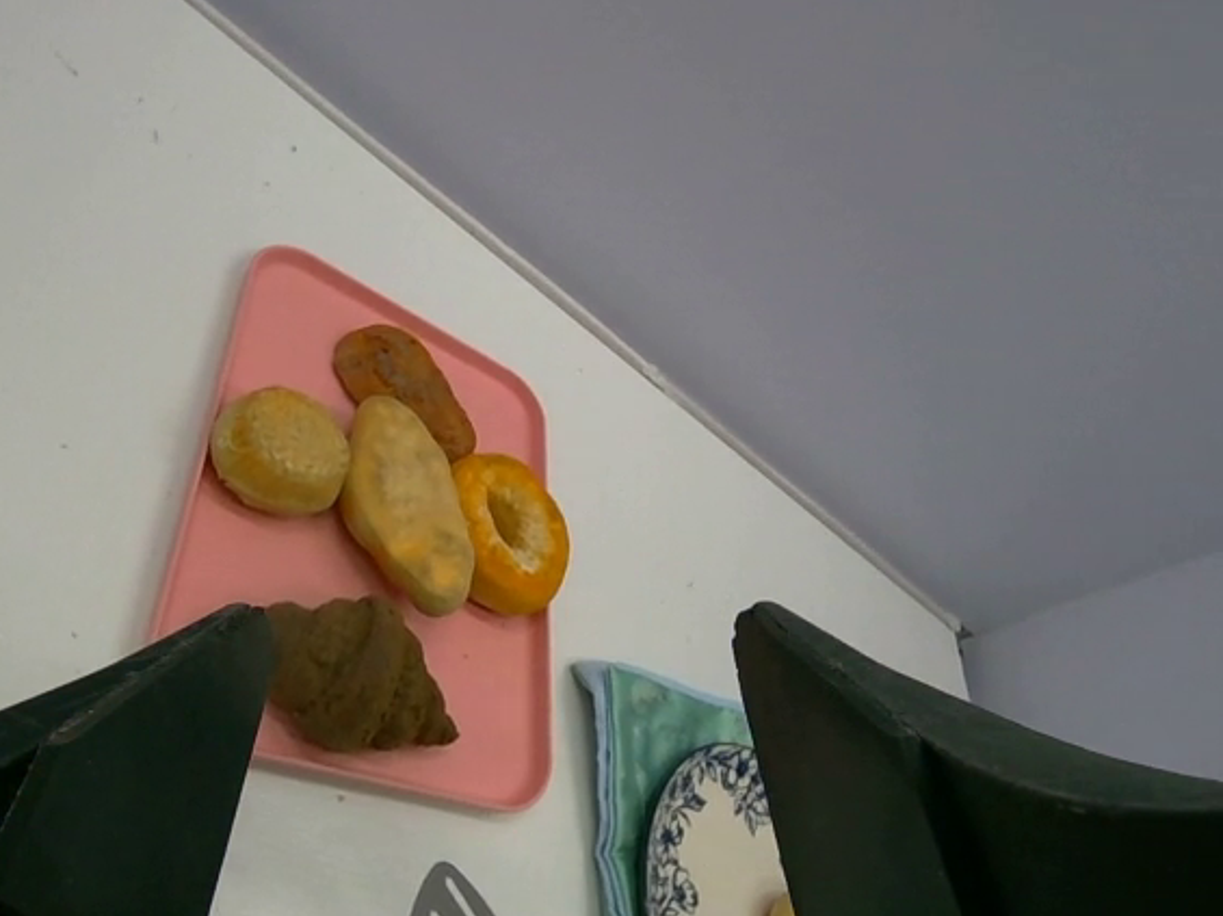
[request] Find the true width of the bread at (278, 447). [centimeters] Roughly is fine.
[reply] 6
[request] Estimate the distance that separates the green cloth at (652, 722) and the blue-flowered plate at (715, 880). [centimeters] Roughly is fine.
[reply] 10
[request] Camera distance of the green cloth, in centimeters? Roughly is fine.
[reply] 52
